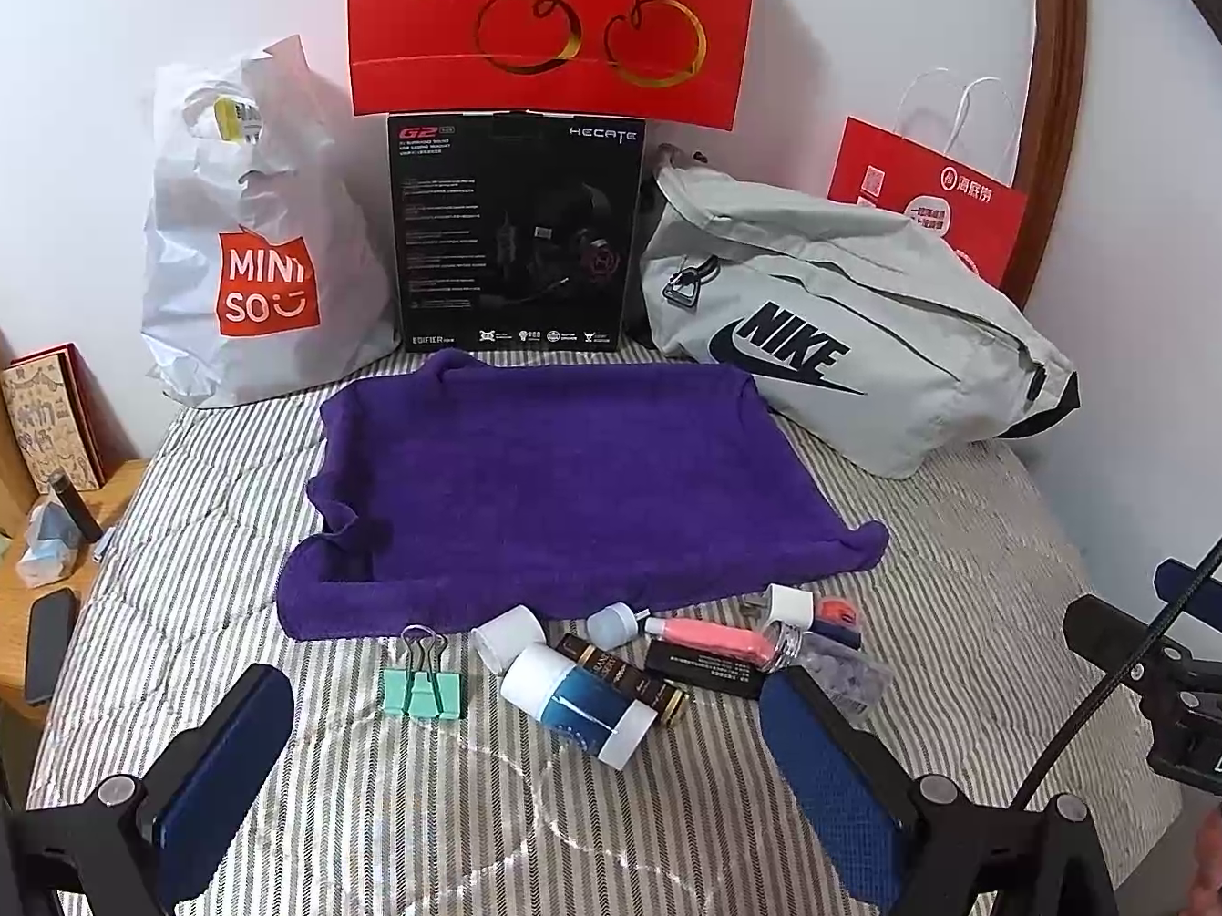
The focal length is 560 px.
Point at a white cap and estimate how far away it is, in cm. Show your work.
Pixel: (507, 636)
Opposite edges: (479, 656), (536, 620)
Size in the image = √((536 − 479)² + (656 − 620)²) = 67 px
Real size ≈ 3.6 cm
Depth = focal length × real size / size in the image = 560 × 3.6 / 67 = 30.1 cm
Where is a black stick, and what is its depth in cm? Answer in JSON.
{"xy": [705, 668], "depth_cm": 28.9}
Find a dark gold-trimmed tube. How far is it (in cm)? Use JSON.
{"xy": [628, 680], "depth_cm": 28.6}
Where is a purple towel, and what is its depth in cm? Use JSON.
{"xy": [564, 479], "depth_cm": 39.4}
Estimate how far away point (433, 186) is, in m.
0.393
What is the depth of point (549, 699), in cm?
25.7
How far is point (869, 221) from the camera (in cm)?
35.3
